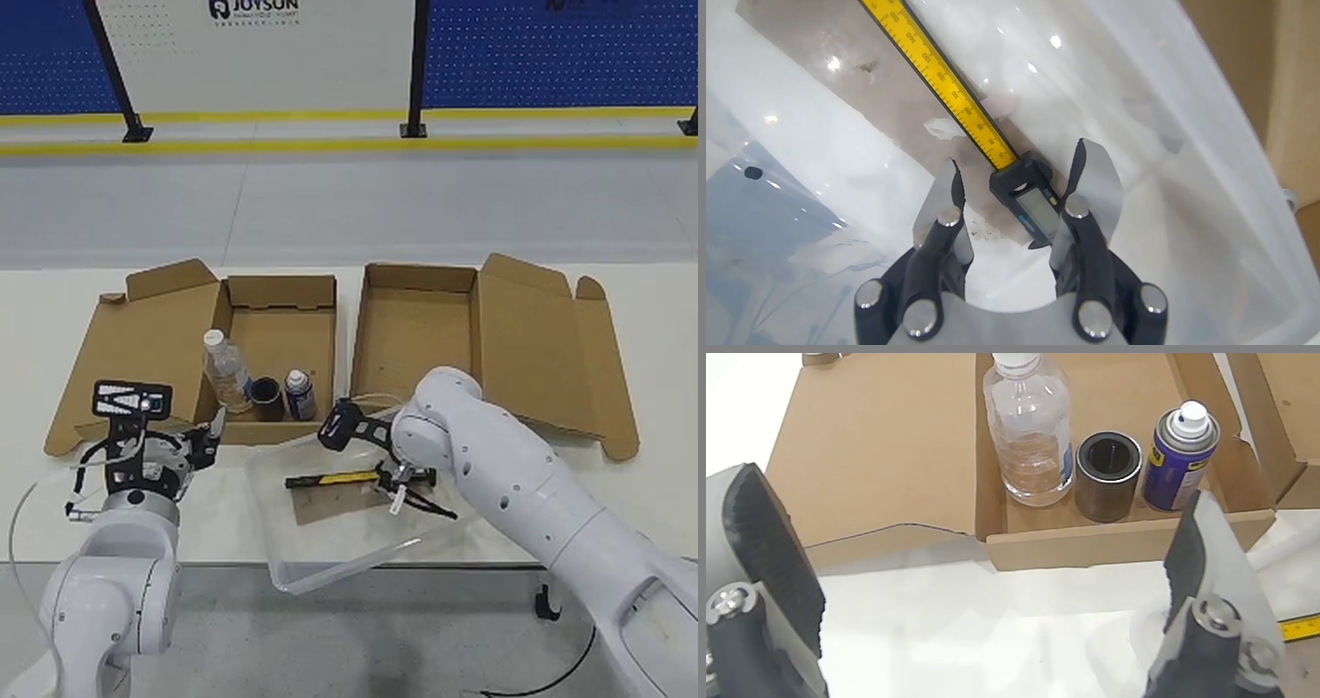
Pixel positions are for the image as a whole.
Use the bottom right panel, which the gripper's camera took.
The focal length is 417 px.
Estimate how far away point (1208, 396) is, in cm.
37.8
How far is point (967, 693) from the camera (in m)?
0.319
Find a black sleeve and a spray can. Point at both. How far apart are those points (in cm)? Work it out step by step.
Black sleeve: pixel (1109, 462), depth ~ 34.0 cm
Spray can: pixel (1178, 457), depth ~ 29.5 cm
Difference across the image ~ 3.6 cm
Depth difference = 34.0 - 29.5 = 4.5 cm
Straight-line distance = sqrt(difference across the image**2 + depth difference**2) = sqrt(3.6**2 + 4.5**2) = 5.8 cm
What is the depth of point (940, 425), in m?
0.395
